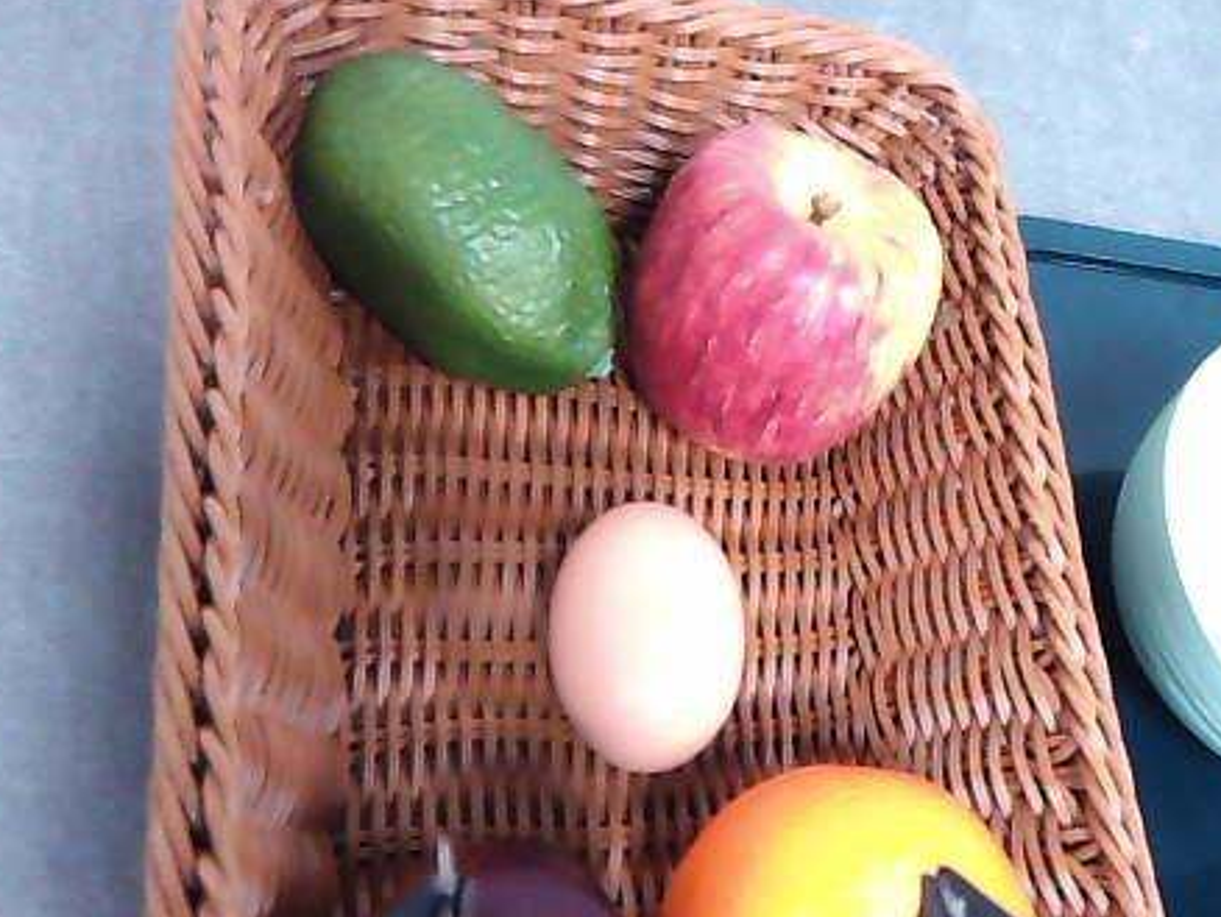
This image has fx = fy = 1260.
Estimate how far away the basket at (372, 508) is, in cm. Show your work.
True size ≈ 20.0 cm
Edge pixels: (167, 514), (1063, 468)
Size in the image = √((1063 − 167)² + (514 − 468)²) = 897 px
Depth = focal length × true size / size in the image = 1260 × 20.0 / 897 = 28.1 cm
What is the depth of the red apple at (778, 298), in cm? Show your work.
True size ≈ 7.5 cm
Edge pixels: (708, 440), (851, 154)
Size in the image = √((851 − 708)² + (440 − 154)²) = 320 px
Depth = focal length × true size / size in the image = 1260 × 7.5 / 320 = 29.5 cm
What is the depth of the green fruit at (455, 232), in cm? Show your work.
True size ≈ 5.3 cm
Edge pixels: (380, 314), (542, 140)
Size in the image = √((542 − 380)² + (314 − 140)²) = 238 px
Depth = focal length × true size / size in the image = 1260 × 5.3 / 238 = 28.1 cm
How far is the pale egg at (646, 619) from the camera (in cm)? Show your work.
True size ≈ 5.9 cm
Edge pixels: (646, 503), (646, 770)
Size in the image = 770 − 503 = 267 px
Depth = focal length × true size / size in the image = 1260 × 5.9 / 267 = 27.8 cm
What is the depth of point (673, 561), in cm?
27.4
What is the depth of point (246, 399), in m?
0.24
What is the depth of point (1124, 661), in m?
0.37
